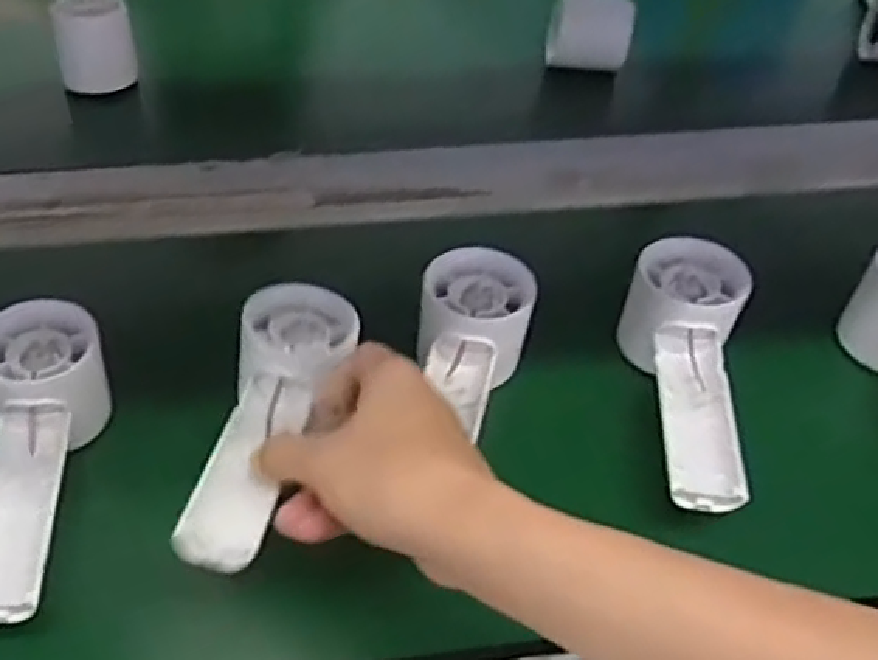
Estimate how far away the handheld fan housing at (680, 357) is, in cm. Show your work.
Endpoints: (686, 236), (682, 509)
Real size ≈ 14.0 cm
Apparent size = √((686 - 682)² + (509 - 236)²) = 273 px
Focal length ≈ 940 px
Depth = focal length · real size / apparent size = 940 · 14.0 / 273 = 48.2 cm
